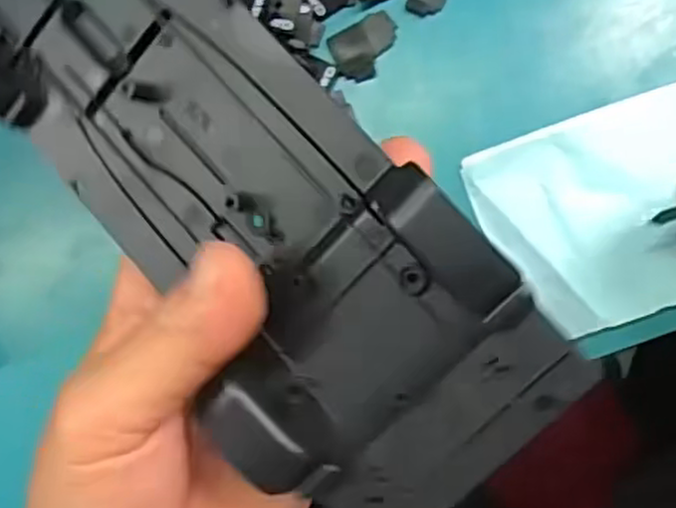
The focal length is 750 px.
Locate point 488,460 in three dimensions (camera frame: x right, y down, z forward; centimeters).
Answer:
(3.4, 4.7, 16.7)

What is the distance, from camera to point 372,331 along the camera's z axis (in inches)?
6.87

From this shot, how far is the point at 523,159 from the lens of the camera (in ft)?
0.82

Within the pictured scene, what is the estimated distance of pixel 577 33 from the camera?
10.12 inches

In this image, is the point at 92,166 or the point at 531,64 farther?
the point at 531,64

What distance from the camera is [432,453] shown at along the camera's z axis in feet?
0.56

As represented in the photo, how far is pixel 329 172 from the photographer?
18.2 cm

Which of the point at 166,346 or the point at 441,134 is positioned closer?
the point at 166,346

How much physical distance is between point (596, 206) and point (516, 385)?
0.10m

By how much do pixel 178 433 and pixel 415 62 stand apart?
152 mm

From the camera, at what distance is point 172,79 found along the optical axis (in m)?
0.19

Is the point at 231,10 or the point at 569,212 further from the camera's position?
the point at 569,212

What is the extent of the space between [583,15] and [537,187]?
0.212ft

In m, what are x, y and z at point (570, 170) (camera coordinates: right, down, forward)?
(0.078, -0.028, 0.245)

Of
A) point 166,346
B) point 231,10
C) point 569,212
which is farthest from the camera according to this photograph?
point 569,212

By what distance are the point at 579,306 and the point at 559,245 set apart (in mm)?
21

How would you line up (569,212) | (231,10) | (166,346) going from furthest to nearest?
1. (569,212)
2. (231,10)
3. (166,346)

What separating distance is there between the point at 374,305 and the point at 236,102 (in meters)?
0.06

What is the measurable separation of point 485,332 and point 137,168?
10.0 centimetres

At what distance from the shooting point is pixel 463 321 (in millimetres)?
167

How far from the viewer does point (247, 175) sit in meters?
0.19

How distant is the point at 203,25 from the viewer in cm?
18.7

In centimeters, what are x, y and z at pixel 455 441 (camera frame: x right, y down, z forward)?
(2.7, 4.3, 17.0)
